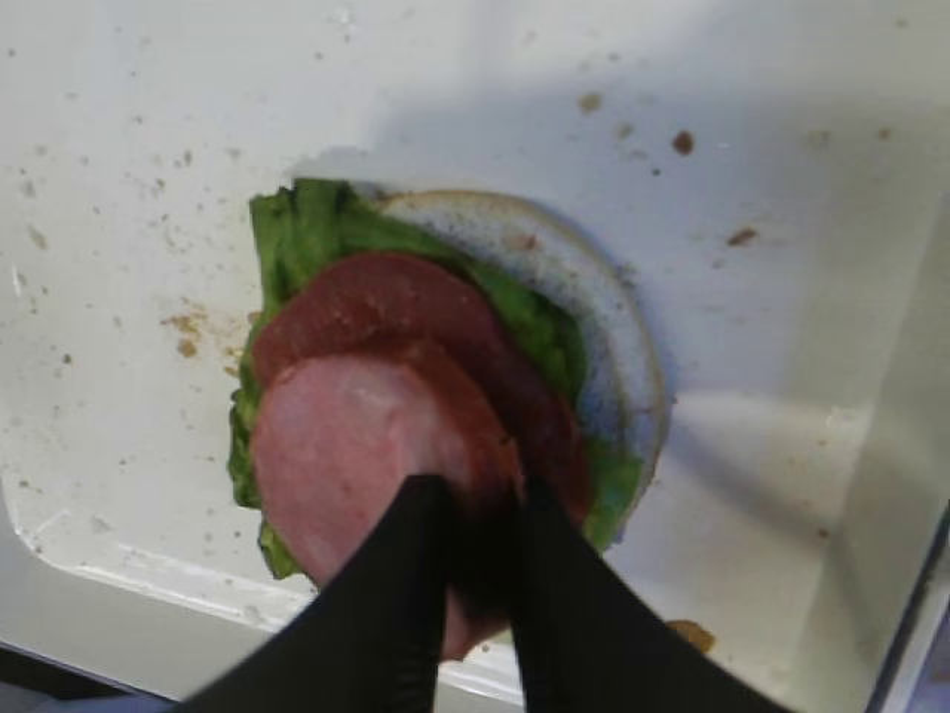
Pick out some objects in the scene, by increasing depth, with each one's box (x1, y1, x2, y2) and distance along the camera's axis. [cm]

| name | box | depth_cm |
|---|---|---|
| white tray | [0, 0, 950, 713] | 13.6 |
| white bread slice | [380, 190, 666, 521] | 14.5 |
| green lettuce leaf | [229, 180, 640, 579] | 14.9 |

